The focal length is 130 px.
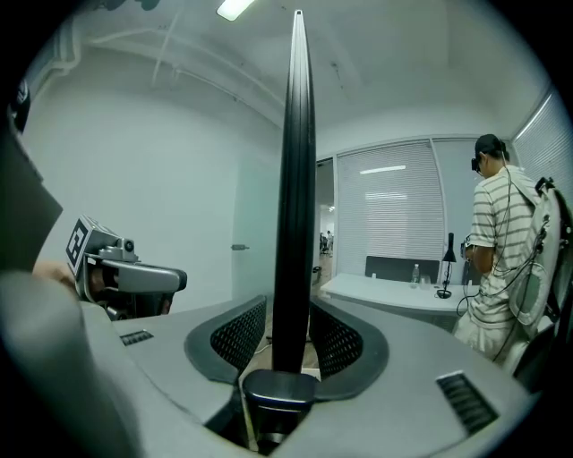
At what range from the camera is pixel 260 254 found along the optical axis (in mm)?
1885

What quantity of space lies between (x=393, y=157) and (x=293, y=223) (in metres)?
1.803

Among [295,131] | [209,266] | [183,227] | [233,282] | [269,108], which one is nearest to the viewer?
[295,131]

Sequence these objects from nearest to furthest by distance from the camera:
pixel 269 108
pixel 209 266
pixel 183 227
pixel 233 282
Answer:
1. pixel 183 227
2. pixel 209 266
3. pixel 233 282
4. pixel 269 108

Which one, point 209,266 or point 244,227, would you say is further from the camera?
point 244,227

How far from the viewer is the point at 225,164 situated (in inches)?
59.07

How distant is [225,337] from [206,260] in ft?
5.202

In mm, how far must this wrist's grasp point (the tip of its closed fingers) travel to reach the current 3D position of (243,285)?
1817

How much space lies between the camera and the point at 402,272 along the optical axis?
42.93 inches

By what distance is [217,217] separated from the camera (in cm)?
144.8

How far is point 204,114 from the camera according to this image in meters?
1.236

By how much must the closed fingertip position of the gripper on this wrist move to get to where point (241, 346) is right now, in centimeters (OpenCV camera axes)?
(-2.0, 1.6, -4.4)

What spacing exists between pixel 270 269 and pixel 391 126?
2.532 meters

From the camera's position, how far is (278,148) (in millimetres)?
2173

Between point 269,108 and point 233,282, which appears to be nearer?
point 233,282

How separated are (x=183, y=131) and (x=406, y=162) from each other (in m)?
2.474

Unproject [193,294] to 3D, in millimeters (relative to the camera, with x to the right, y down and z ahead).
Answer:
(-1015, 719, 1209)

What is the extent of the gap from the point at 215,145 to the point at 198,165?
36.0cm

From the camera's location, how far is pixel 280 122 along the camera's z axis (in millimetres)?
2029

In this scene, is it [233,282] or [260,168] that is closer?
[233,282]

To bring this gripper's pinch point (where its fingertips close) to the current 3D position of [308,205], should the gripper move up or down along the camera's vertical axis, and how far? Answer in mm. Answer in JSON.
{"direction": "up", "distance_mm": 65}

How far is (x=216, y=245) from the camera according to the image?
143.6cm

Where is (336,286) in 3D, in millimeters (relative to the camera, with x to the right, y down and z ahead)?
(416, 503, 1078)

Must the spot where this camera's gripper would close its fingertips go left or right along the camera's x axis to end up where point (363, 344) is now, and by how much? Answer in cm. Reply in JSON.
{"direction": "right", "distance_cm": 3.7}

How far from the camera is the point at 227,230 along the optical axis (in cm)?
154.2

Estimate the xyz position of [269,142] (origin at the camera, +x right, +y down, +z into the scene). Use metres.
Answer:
(-0.309, -1.417, 2.011)

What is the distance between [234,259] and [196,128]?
1667mm
